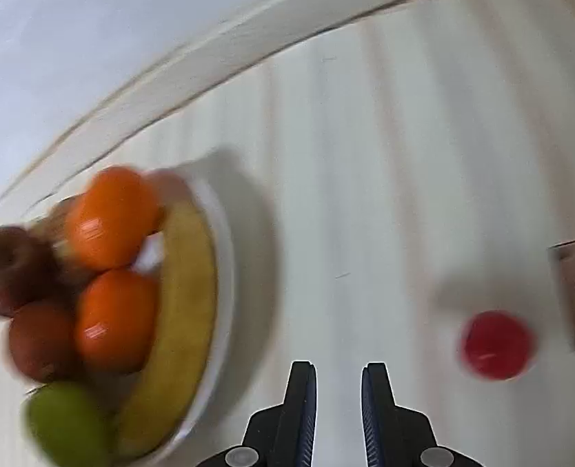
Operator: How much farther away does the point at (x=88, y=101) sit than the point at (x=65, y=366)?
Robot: The front-to-back separation from the point at (x=65, y=366) back to the point at (x=88, y=101) is 14 centimetres.
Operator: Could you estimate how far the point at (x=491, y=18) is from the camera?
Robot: Seen from the camera, the point at (x=491, y=18) lies at a depth of 23 centimetres.
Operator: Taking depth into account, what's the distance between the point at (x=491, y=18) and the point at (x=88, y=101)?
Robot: The point at (x=491, y=18) and the point at (x=88, y=101) sit about 35 centimetres from each other.
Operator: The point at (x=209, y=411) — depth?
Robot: The camera is separated from the point at (x=209, y=411) by 23 centimetres.
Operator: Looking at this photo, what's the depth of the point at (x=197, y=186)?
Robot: The point at (x=197, y=186) appears at a camera distance of 26 centimetres.
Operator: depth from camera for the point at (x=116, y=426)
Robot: The camera sees the point at (x=116, y=426) at a depth of 21 centimetres.
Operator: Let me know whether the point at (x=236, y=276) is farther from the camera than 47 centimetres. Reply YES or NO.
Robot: NO.
